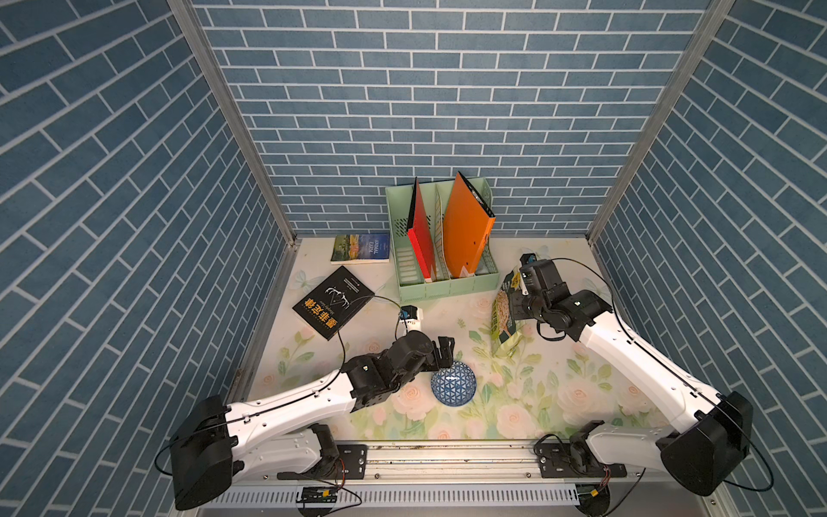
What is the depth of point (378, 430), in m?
0.800
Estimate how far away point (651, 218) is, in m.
0.950
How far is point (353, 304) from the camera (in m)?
1.016
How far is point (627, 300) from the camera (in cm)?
106.8
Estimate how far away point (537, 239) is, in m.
1.241
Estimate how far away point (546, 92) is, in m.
0.858
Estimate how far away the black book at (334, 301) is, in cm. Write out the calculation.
Real span ~ 14.8 cm
Opposite edges: (318, 285), (351, 317)
Apparent span = sqrt((351 - 318)**2 + (317 - 285)**2) = 46 px
Focal length ~ 320 px
Distance = focal length * real span / apparent span = 320 * 14.8 / 46 = 103.0 cm
